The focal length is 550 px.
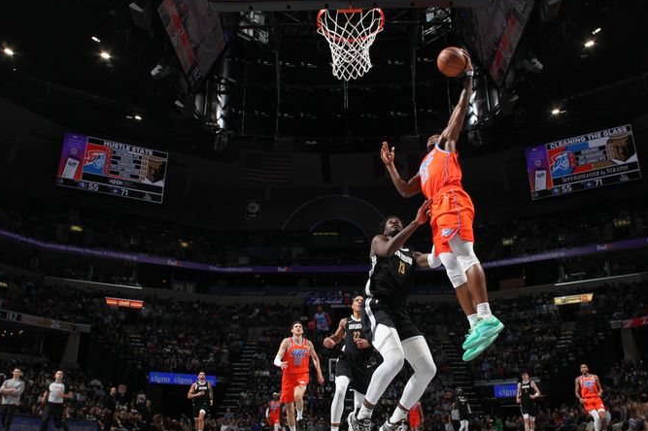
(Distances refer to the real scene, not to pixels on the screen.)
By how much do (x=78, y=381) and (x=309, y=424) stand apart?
33.9ft

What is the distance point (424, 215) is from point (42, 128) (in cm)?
3095

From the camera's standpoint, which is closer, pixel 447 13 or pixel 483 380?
pixel 447 13

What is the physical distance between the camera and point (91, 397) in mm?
22669

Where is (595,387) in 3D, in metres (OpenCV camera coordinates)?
(6.05, 3.85, 12.23)

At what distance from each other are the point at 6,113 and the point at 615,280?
3464 cm

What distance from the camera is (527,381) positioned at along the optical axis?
49.7 ft

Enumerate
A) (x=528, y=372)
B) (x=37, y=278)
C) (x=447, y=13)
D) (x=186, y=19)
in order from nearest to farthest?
(x=186, y=19), (x=447, y=13), (x=528, y=372), (x=37, y=278)

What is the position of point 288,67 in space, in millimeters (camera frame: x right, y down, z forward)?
(-1583, -6558, 24490)

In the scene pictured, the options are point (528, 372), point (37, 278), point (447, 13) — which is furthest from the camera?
point (37, 278)

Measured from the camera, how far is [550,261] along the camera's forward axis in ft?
113

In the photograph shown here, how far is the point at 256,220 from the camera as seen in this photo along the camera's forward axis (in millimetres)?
39046

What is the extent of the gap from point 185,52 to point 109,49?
30.8 ft

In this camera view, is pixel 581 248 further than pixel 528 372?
Yes

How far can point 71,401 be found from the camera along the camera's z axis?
2010cm

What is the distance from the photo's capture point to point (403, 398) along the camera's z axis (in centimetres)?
622

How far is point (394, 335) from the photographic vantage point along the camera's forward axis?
617 cm

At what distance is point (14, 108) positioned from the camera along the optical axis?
2917 cm

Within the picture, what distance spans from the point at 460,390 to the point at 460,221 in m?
19.5

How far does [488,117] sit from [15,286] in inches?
936

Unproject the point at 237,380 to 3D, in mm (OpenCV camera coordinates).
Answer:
(-4321, 8252, 27764)

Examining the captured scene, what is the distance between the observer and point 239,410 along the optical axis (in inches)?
944

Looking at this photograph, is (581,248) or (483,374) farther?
(581,248)
